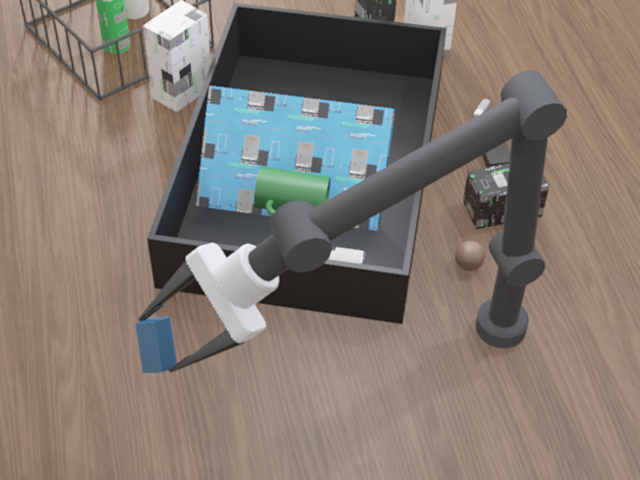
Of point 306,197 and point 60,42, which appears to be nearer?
point 306,197

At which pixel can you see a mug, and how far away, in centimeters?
(288, 188), 178.7 centimeters

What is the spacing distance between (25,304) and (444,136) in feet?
2.517

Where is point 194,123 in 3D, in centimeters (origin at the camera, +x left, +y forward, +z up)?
(21.0, 189.0, 19.5)

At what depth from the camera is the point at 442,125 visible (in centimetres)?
207.3

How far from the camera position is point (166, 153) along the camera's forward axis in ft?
6.606

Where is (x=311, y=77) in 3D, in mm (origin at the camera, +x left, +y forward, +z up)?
(16, 2153, 309)

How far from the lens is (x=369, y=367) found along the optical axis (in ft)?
5.618

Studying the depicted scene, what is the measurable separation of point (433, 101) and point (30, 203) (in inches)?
27.95

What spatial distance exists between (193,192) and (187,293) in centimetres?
22.1

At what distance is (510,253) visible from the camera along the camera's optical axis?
1.599 metres

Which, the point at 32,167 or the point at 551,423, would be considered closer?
the point at 551,423

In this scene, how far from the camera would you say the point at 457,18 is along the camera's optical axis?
7.498 feet

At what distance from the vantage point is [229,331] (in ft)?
4.670

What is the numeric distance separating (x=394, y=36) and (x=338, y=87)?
142mm

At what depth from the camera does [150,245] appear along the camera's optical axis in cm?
173.0

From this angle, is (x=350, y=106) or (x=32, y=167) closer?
(x=350, y=106)

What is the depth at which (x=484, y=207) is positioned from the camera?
1.865 m
